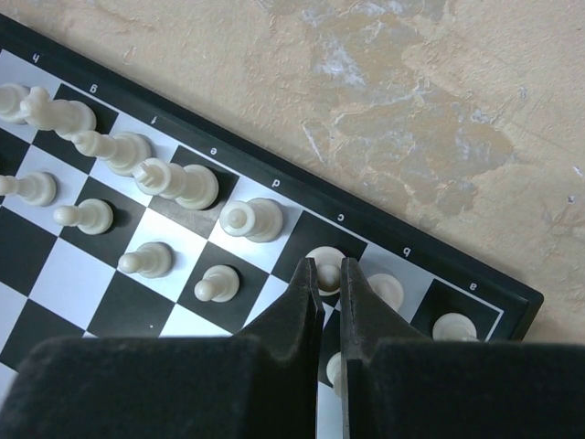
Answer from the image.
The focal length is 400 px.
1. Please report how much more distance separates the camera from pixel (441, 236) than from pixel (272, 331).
9.7 cm
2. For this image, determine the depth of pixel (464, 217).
17.7 cm
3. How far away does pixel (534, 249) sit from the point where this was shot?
17.1 cm
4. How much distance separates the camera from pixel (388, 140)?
18.3 cm
